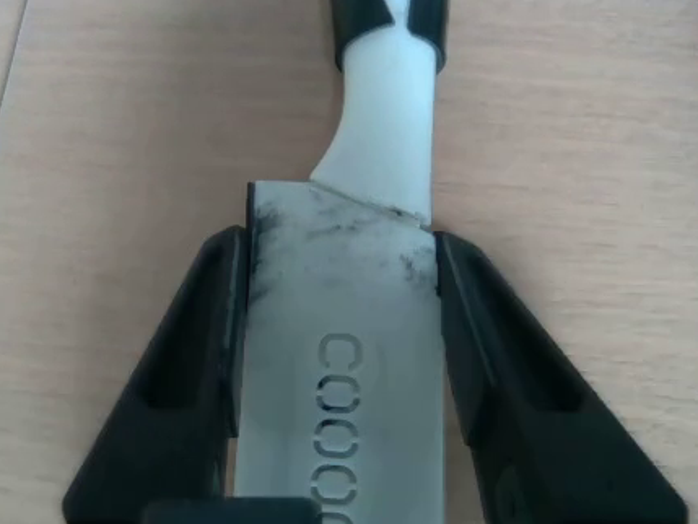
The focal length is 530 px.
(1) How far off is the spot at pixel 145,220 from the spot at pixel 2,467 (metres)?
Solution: About 0.07 metres.
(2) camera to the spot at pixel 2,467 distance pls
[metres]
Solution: About 0.12 metres.
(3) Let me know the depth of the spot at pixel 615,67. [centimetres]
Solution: About 17 centimetres.
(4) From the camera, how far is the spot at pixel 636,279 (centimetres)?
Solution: About 16 centimetres.
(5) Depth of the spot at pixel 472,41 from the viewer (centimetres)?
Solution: About 17 centimetres.
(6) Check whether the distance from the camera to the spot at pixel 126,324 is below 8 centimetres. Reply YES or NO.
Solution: NO.
